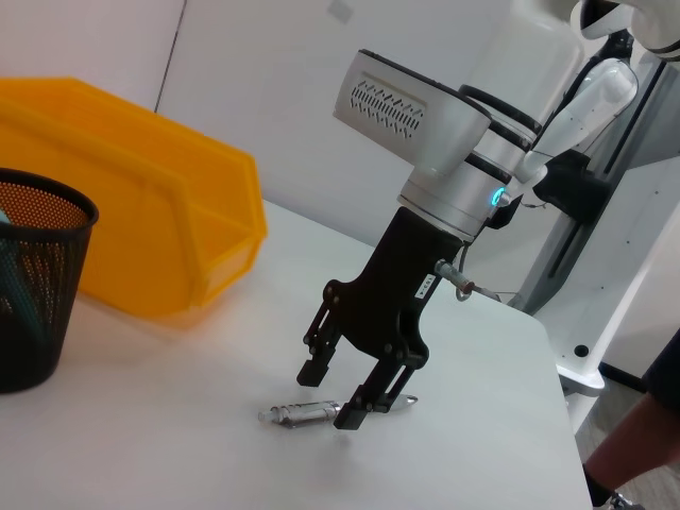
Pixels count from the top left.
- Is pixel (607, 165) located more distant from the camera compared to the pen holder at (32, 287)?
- Yes.
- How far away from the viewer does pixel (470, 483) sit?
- 46.0cm.
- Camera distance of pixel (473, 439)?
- 51.7cm.
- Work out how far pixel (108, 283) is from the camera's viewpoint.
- 48.4cm.
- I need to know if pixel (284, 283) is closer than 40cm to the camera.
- No.
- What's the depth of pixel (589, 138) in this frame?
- 213.7cm.
